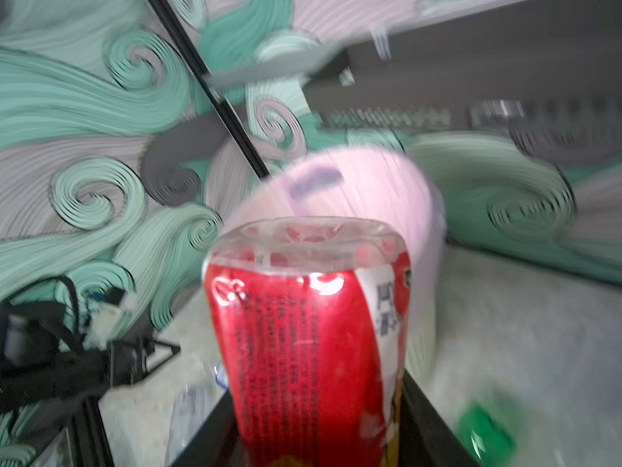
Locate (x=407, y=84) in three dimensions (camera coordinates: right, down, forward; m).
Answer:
(0.089, -0.128, 0.237)

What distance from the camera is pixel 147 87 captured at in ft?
2.10

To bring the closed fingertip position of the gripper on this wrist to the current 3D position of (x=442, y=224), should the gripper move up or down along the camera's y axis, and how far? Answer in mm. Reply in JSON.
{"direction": "up", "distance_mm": 56}

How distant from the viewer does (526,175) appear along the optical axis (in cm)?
38.9

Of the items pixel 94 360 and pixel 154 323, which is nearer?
pixel 94 360

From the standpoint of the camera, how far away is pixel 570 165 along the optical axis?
345mm

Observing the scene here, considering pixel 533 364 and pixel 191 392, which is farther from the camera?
pixel 191 392

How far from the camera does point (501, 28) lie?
25.8 centimetres

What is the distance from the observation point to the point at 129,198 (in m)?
0.67

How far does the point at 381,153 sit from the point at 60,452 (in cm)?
90.7

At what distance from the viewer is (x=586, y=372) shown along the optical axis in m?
0.34

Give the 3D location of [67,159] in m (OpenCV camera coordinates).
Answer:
(-0.515, -0.146, 0.575)

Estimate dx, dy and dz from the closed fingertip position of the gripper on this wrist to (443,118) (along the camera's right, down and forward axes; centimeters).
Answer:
(12.1, -15.0, 14.4)

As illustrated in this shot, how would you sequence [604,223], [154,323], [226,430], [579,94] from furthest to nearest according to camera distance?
[154,323] > [604,223] > [579,94] > [226,430]

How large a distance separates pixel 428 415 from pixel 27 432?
0.96 m

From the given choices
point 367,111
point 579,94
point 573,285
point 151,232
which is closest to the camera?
point 579,94

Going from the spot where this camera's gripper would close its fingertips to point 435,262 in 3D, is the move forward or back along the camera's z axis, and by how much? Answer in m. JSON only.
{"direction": "forward", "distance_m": 0.123}

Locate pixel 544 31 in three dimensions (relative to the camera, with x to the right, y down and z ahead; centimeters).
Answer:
(22.4, -18.2, 24.0)

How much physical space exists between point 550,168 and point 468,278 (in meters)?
0.21

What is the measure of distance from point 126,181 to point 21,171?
0.17 meters

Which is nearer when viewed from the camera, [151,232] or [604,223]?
[604,223]

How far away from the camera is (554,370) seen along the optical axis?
357 mm

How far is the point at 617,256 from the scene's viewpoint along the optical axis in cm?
38.0

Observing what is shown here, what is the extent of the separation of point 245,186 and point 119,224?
360mm

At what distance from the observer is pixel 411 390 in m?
0.08

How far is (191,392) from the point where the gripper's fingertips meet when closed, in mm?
613

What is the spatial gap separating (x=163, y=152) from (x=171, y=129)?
6.1cm
